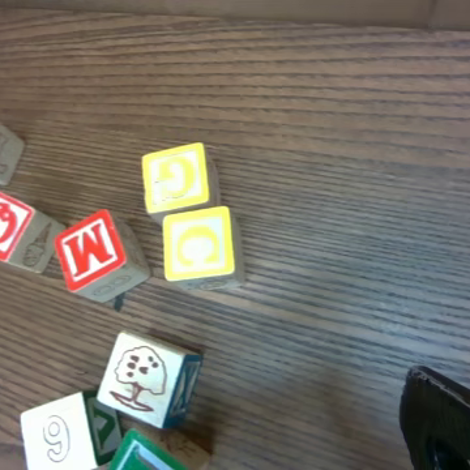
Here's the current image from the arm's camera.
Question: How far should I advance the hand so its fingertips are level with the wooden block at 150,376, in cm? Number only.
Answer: 5.7

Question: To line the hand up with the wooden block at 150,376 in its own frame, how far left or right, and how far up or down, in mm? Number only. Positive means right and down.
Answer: -18, 51

